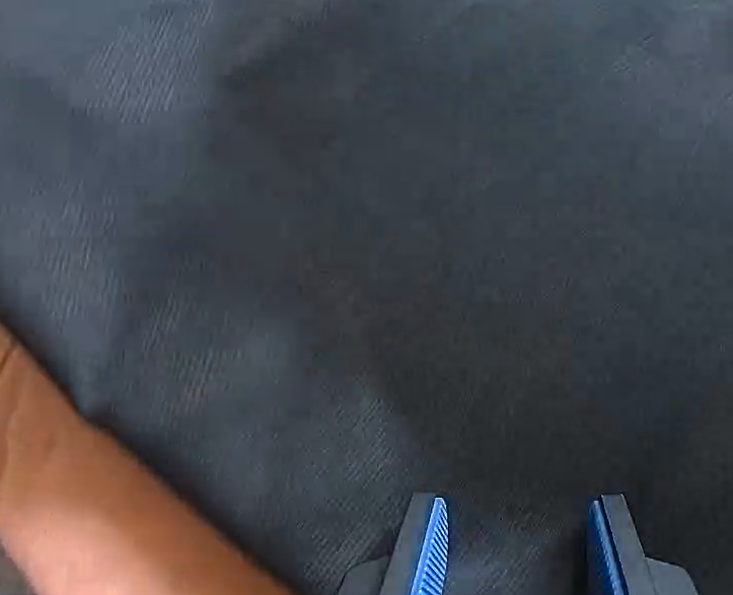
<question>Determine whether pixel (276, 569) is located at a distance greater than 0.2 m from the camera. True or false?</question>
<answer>false</answer>
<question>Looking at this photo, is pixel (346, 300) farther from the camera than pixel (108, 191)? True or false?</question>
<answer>false</answer>
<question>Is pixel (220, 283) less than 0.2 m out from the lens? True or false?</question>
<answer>true</answer>
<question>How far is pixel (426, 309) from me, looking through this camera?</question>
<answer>0.136 m</answer>
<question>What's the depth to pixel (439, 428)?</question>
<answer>0.124 m</answer>
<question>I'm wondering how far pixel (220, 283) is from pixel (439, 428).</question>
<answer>0.070 m</answer>
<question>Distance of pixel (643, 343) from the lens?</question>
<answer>0.113 m</answer>
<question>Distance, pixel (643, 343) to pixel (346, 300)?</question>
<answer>0.066 m</answer>
